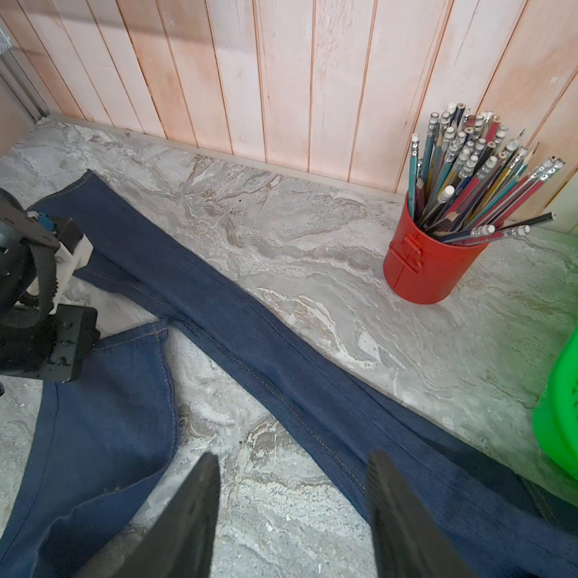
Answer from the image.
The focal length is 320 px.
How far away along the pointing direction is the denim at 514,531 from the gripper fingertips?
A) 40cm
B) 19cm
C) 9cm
C

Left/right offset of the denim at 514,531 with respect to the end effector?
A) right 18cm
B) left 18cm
A

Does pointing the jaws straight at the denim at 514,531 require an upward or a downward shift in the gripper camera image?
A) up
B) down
B

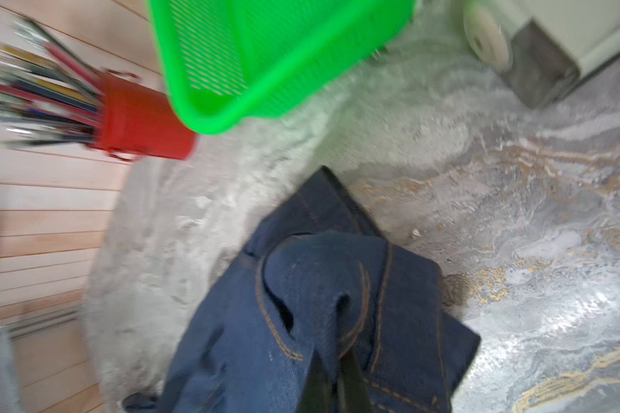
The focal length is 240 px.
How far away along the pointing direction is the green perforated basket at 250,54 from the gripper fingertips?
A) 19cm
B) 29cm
B

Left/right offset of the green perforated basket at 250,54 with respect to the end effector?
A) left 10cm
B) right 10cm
A

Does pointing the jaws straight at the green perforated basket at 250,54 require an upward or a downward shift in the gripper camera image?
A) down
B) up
B

